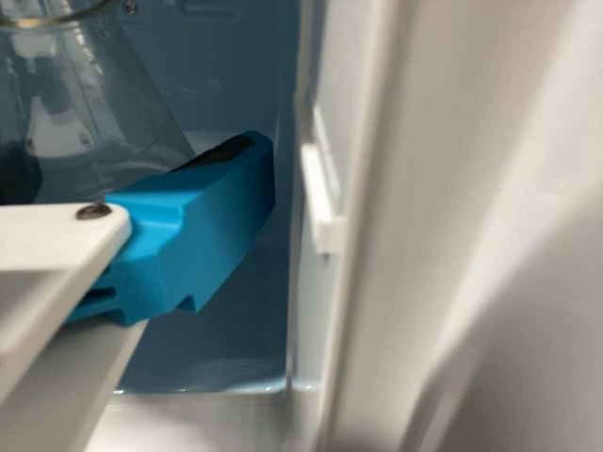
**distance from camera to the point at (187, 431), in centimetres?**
approx. 19.9 cm

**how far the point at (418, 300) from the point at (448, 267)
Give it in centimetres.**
approx. 0.8 cm

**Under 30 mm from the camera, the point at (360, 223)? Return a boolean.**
false

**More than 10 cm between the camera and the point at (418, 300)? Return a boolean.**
false

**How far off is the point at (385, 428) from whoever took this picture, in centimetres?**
approx. 8.5 cm

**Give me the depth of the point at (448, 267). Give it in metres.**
approx. 0.060 m

